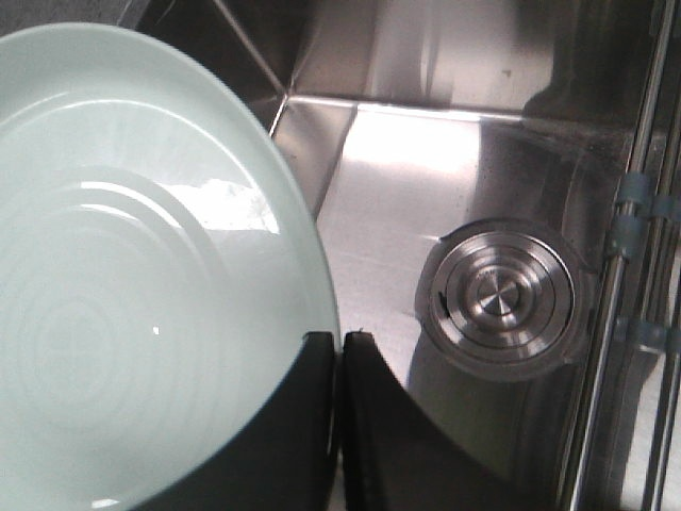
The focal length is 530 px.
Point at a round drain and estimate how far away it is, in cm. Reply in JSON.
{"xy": [504, 300], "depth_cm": 44.5}
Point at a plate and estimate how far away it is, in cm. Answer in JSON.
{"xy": [166, 282], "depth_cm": 16.2}
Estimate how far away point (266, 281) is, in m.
0.154
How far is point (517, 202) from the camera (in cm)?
46.8
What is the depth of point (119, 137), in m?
0.172
